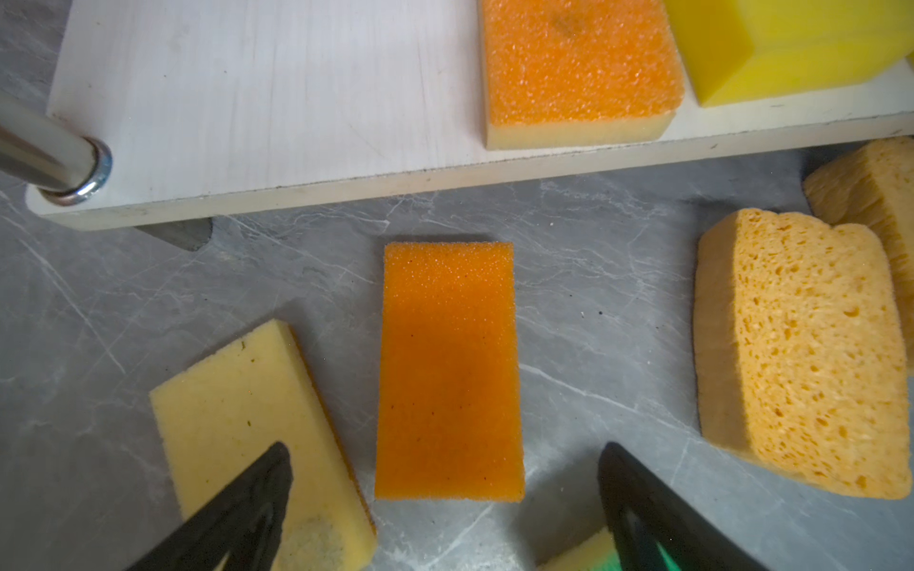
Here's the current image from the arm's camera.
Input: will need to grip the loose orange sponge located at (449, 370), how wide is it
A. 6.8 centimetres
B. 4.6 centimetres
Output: A
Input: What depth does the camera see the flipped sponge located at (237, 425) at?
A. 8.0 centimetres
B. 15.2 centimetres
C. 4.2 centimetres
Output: B
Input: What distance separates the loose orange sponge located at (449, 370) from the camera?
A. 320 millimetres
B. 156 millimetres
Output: B
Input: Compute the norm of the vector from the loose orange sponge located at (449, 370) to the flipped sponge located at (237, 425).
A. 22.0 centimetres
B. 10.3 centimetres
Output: B
